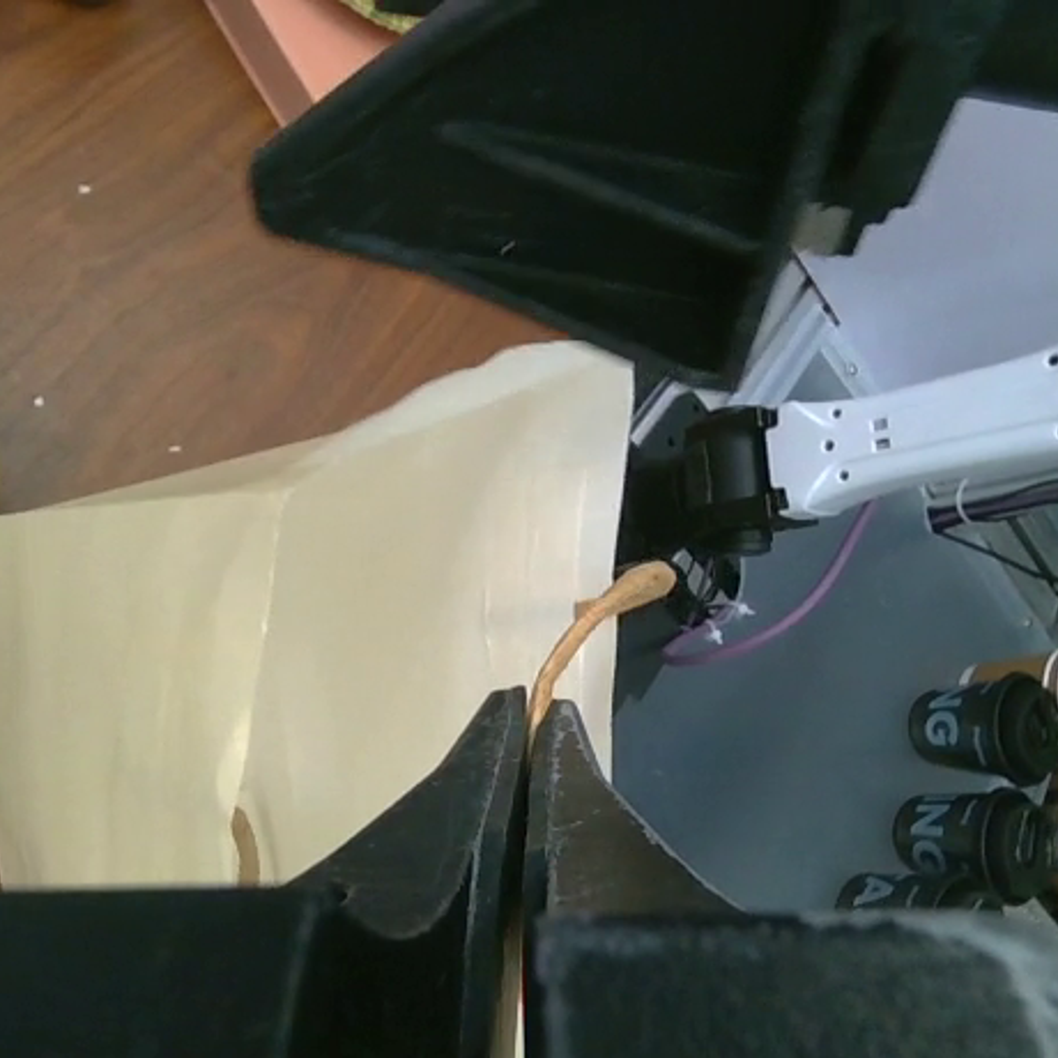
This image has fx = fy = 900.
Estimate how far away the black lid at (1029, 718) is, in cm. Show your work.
Real size ≈ 8.6 cm
Endpoints: (1026, 674), (1034, 782)
Size in the image = √((1034 - 1026)² + (782 - 674)²) = 108 px
Depth = focal length · real size / size in the image = 900 · 8.6 / 108 = 71.7 cm
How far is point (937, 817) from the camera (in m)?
0.732
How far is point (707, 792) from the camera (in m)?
0.653
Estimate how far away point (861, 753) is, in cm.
76.0
